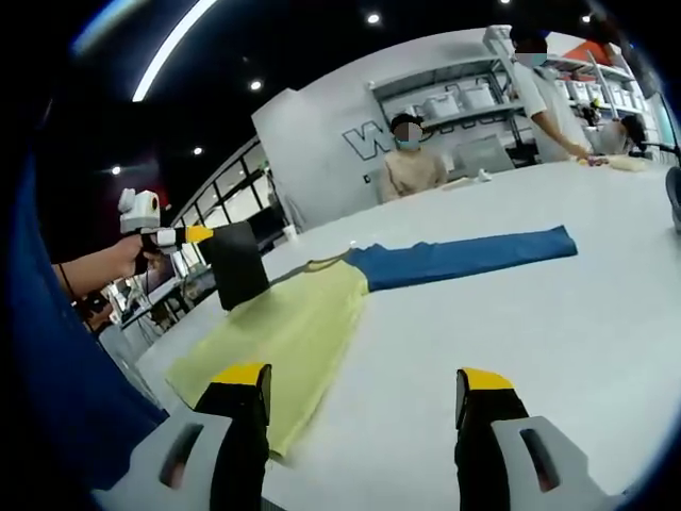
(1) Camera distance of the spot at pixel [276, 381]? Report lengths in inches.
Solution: Maybe 8.1 inches.
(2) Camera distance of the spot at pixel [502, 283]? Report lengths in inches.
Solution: Maybe 8.2 inches.
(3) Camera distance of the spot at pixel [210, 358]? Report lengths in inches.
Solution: Maybe 11.9 inches.
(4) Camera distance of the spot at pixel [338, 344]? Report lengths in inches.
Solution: Maybe 9.1 inches.
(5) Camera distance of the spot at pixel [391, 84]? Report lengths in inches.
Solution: Maybe 67.7 inches.
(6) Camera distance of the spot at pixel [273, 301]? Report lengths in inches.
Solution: Maybe 17.1 inches.
